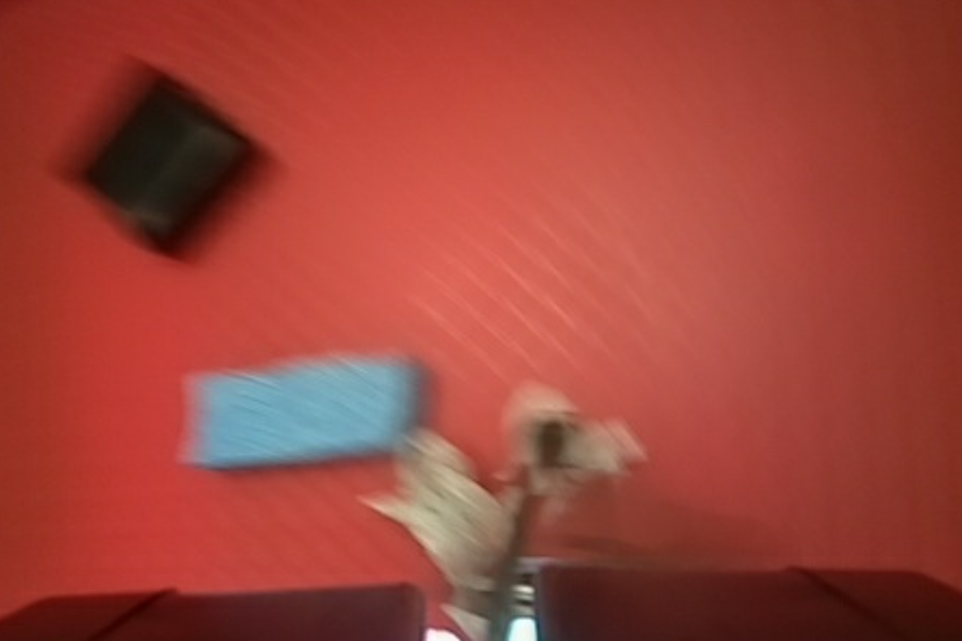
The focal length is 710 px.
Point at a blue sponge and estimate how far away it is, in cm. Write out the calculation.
Location: (307, 411)
Endpoints: (192, 420), (418, 403)
Apparent size = √((418 - 192)² + (420 - 403)²) = 227 px
Actual size ≈ 7.2 cm
Distance from the camera = focal length × actual size / apparent size = 710 × 7.2 / 227 = 22.5 cm
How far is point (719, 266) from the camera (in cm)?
20.9
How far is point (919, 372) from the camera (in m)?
0.198
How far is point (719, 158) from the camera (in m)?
0.210
